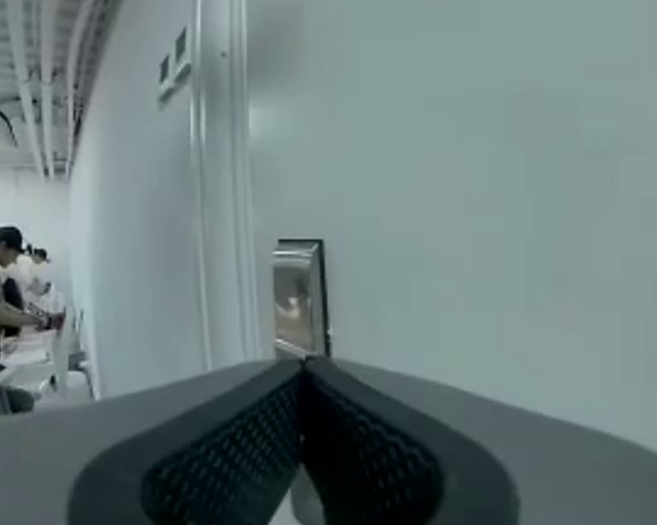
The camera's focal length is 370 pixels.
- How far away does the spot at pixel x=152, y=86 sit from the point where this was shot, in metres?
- I'd estimate 0.737 m.
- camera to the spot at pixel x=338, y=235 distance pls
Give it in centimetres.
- It's about 30.9 cm away.
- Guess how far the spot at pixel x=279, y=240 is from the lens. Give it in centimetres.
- I'd estimate 37.5 cm.
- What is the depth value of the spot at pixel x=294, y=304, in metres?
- 0.355 m, roughly.
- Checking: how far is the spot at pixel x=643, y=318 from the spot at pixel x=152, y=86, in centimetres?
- approx 92.0 cm
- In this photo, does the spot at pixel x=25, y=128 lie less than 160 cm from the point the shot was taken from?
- Nope.
